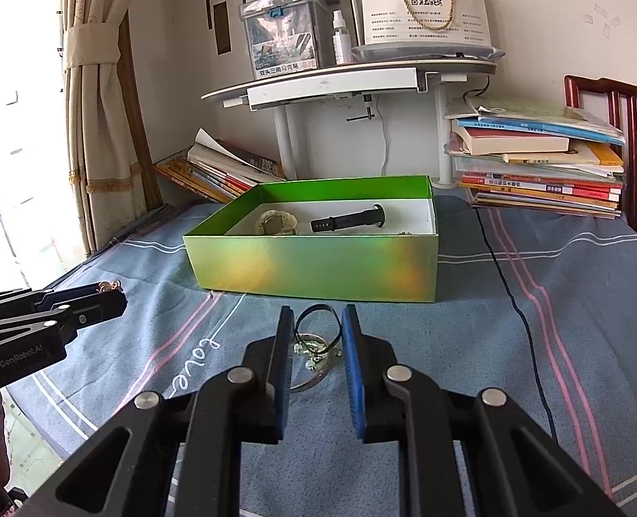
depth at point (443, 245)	0.382 m
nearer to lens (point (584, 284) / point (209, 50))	point (584, 284)
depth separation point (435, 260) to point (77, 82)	0.120 m
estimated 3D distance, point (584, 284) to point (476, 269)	0.135 m
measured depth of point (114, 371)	0.248 m
